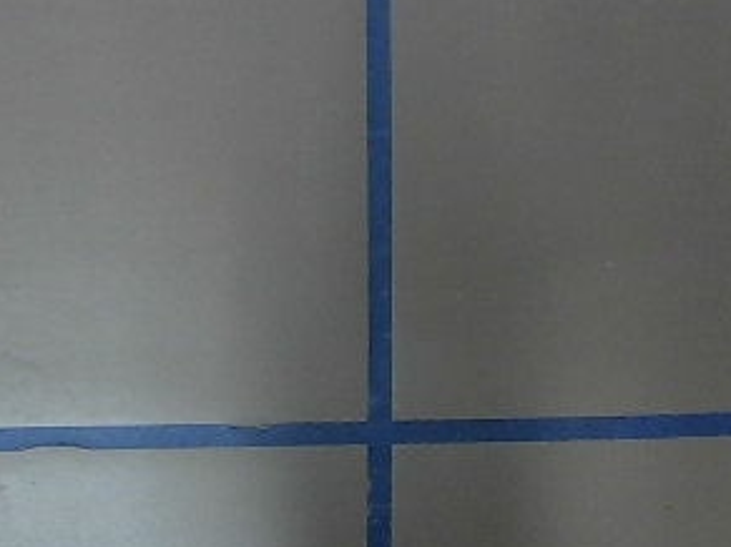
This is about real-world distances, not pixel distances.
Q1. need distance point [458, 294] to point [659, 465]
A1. About 4 in.

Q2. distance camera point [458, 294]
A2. Approximately 19 in.

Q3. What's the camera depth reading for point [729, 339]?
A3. About 20 in.

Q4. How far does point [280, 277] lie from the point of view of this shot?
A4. Its depth is about 19 in.

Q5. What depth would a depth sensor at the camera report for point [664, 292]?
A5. Maybe 19 in.

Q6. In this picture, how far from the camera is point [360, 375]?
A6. Roughly 19 in.

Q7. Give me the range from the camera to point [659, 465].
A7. Estimated at 19 in.

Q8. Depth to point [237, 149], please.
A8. Around 19 in.

